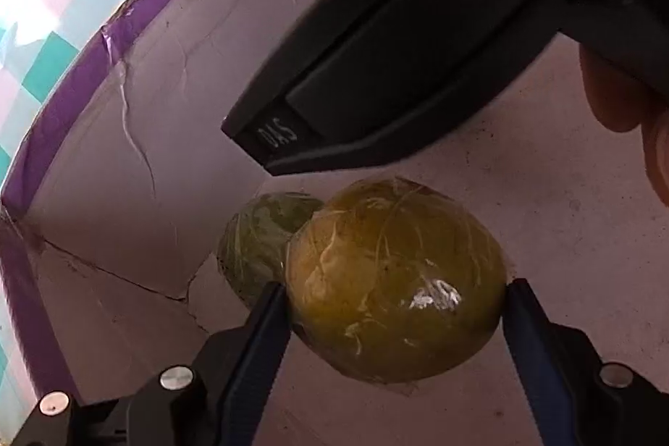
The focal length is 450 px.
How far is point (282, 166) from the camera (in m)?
0.08
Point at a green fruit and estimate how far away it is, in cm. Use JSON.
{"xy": [253, 241], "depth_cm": 16.9}
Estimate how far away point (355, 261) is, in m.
0.10
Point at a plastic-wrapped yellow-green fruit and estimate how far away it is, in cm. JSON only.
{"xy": [394, 277], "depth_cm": 10.1}
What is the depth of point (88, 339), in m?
0.10
